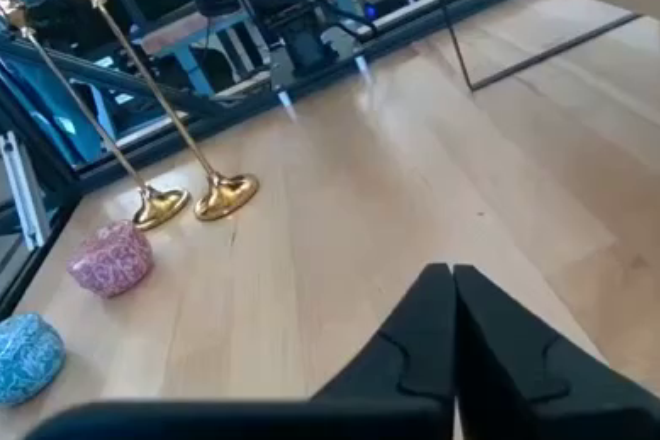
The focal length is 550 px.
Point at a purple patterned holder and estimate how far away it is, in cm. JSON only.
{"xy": [109, 265], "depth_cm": 44.2}
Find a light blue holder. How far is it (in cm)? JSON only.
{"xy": [7, 366], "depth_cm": 36.6}
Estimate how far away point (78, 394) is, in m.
0.37
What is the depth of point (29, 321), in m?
0.39
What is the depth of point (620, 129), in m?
0.39
